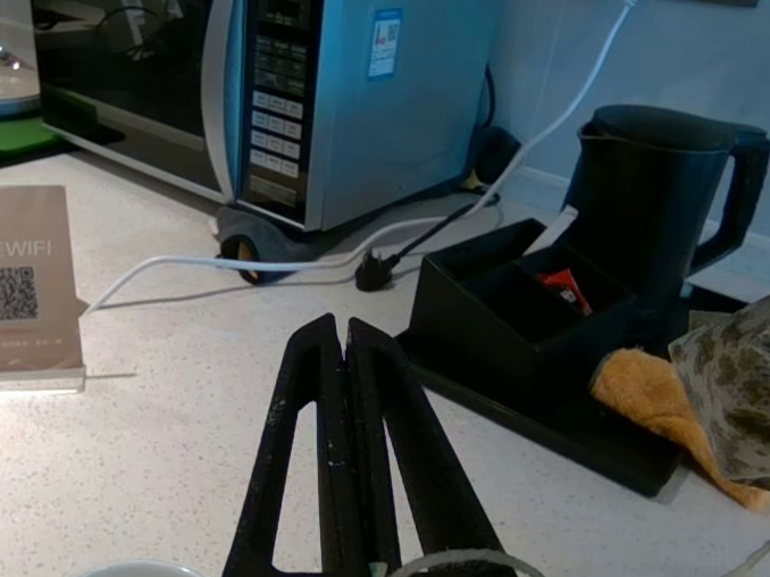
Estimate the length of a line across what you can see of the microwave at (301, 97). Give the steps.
Real size ≈ 55.9 cm
Edge pixels: (42, 97), (482, 97)
Size in pixels = 482 - 42 = 440 px
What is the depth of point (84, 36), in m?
0.869
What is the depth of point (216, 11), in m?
0.710
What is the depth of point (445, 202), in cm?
93.4
